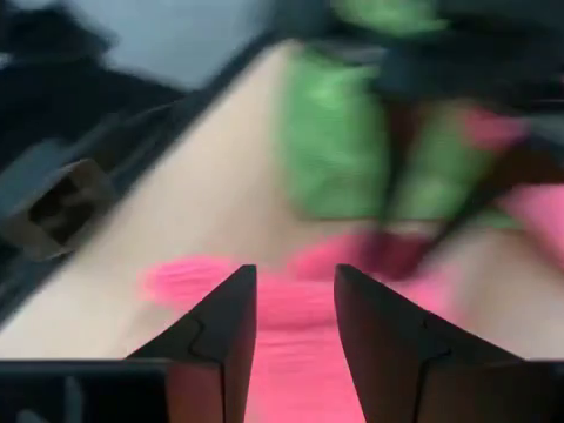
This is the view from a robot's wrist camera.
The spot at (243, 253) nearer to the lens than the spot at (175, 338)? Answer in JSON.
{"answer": false}
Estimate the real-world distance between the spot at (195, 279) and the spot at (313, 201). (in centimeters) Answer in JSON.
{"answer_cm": 7.9}
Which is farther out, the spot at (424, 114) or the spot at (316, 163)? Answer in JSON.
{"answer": "spot at (316, 163)"}
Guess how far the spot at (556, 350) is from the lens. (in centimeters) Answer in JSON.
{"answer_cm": 19.4}
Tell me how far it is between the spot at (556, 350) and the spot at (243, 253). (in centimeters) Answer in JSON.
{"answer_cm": 16.6}
